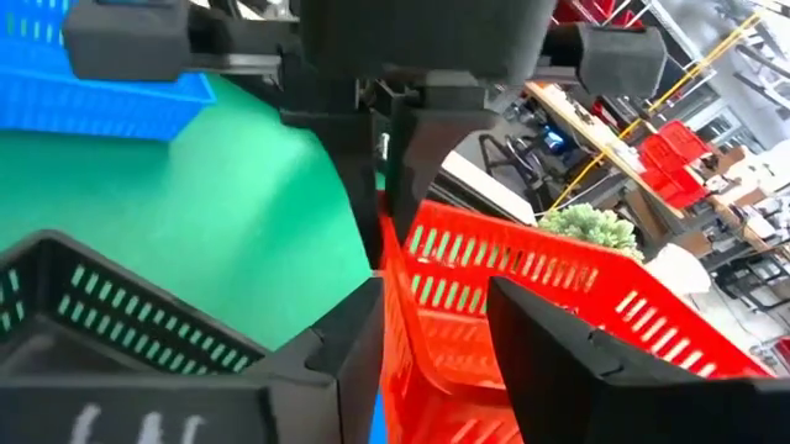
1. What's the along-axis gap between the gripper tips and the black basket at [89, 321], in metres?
0.076 metres
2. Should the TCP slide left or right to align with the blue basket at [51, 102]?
left
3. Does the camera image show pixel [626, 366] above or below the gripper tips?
below
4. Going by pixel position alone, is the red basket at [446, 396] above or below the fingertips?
below
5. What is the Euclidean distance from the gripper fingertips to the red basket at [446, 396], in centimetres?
2.7 centimetres
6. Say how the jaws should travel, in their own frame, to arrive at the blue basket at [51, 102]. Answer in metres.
left by 0.220 metres / up by 0.041 metres / forward by 0.155 metres
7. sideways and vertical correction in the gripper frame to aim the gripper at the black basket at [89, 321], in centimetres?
left by 16.8 centimetres / down by 6.1 centimetres
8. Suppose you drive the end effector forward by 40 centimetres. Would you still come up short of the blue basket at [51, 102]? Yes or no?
no
